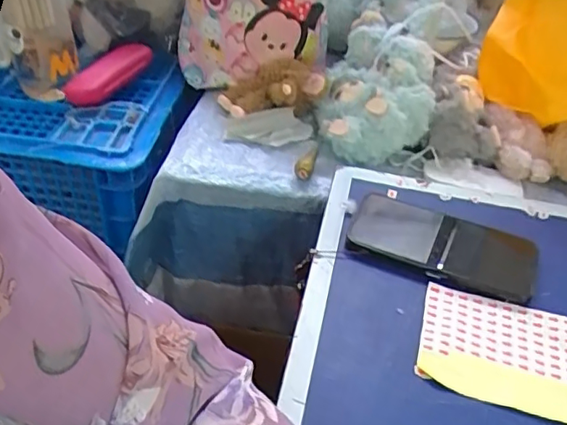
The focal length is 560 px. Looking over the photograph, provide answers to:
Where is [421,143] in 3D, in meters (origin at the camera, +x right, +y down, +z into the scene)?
(0.162, -0.081, 0.653)

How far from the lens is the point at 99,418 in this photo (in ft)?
0.912

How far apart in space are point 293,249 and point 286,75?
0.693 ft

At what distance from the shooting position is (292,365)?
419mm

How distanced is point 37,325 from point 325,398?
0.710ft

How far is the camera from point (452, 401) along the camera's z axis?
15.96 inches

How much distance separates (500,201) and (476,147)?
88 mm

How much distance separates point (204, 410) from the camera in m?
0.299

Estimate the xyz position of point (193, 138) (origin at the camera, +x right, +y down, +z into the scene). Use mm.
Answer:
(-105, -87, 652)

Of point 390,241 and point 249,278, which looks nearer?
point 390,241

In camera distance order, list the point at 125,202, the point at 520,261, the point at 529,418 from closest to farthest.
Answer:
the point at 529,418 < the point at 520,261 < the point at 125,202

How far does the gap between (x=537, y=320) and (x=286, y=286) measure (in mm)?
306

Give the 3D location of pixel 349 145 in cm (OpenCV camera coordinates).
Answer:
(7.4, -7.5, 62.3)

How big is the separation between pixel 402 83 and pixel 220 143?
8.65 inches

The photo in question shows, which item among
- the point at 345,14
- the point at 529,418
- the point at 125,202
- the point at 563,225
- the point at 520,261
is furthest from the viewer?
the point at 345,14

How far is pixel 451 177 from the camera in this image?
24.63 inches

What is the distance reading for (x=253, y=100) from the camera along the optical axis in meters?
0.667

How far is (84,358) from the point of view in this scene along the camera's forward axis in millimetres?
269

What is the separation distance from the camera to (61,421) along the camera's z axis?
0.915 ft

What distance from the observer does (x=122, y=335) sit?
284mm

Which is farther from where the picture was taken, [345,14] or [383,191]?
[345,14]

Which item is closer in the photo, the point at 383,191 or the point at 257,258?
the point at 383,191

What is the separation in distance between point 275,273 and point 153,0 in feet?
1.408
